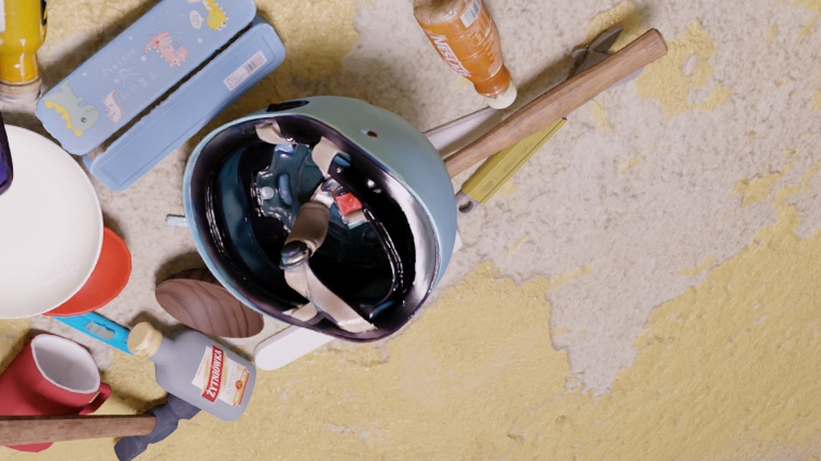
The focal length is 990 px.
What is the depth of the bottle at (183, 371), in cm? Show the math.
Opposite edges: (129, 336), (251, 395)
Actual size parallel to the image plane ≈ 14.9 cm
Size in pixels = √((251 - 129)² + (395 - 336)²) = 136 px
Distance = focal length × actual size / size in pixels = 990 × 14.9 / 136 = 108.5 cm
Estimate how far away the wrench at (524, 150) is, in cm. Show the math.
Opposite edges: (621, 24), (463, 213)
Actual size parallel to the image plane ≈ 26.3 cm
Size in pixels = √((621 - 463)² + (213 - 24)²) = 246 px
Distance = focal length × actual size / size in pixels = 990 × 26.3 / 246 = 105.8 cm
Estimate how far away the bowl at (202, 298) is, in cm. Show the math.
Opposite edges: (173, 274), (249, 337)
Actual size parallel to the image plane ≈ 10.4 cm
Size in pixels = √((249 - 173)² + (337 - 274)²) = 99 px
Distance = focal length × actual size / size in pixels = 990 × 10.4 / 99 = 104.0 cm
